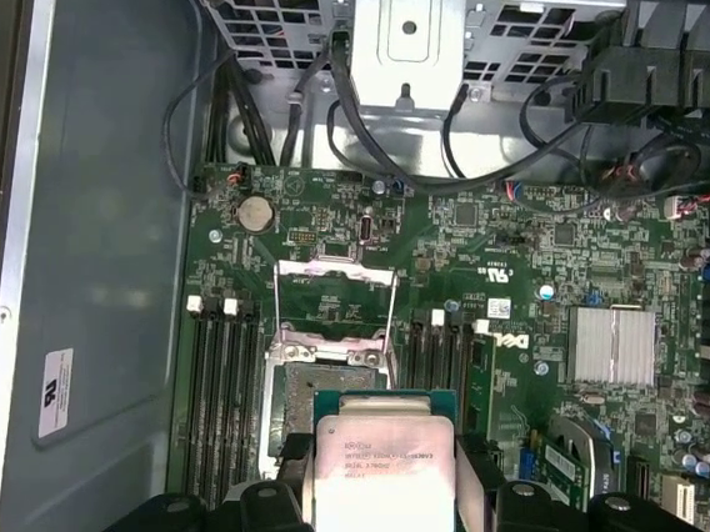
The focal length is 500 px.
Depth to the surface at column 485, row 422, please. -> Approx. 25.4 cm
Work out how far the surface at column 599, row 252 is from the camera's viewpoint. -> Approx. 28.8 cm
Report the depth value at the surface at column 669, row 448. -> Approx. 28.1 cm
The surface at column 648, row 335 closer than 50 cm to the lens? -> Yep
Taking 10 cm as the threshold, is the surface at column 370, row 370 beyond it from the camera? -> Yep
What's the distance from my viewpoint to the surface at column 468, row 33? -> Approx. 24.6 cm
